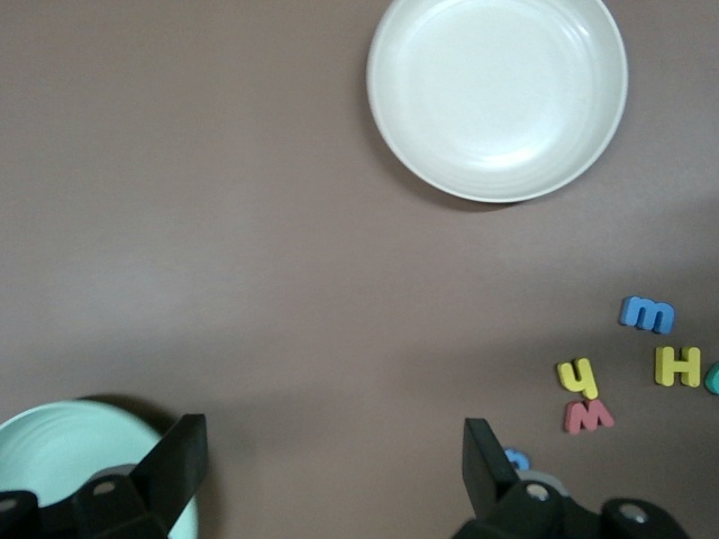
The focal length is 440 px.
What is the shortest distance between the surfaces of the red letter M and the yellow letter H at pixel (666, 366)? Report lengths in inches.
Approximately 1.8 inches
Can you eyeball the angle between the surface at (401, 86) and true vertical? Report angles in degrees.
Approximately 67°
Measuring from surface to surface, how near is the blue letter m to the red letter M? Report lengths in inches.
Approximately 2.5 inches
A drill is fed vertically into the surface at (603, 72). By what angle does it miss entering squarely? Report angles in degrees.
Approximately 54°
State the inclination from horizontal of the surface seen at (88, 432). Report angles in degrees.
Approximately 12°
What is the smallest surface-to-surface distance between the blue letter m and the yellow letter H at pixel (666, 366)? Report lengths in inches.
Approximately 0.4 inches
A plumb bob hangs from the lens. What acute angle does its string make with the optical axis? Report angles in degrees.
Approximately 3°
